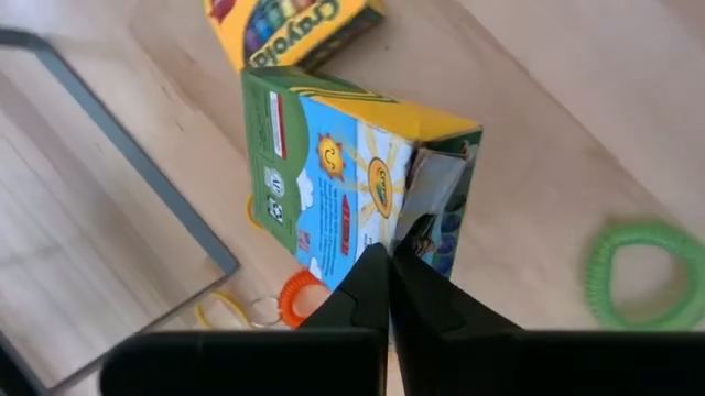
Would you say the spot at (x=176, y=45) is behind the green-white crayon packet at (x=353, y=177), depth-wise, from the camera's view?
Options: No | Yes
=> Yes
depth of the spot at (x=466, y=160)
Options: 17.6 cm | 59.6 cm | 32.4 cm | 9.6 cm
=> 9.6 cm
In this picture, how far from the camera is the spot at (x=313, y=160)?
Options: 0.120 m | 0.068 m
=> 0.120 m
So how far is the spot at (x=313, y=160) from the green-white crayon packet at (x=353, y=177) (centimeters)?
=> 2.1 cm
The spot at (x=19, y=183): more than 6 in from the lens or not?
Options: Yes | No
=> Yes
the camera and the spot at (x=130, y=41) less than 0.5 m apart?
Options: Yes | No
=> Yes
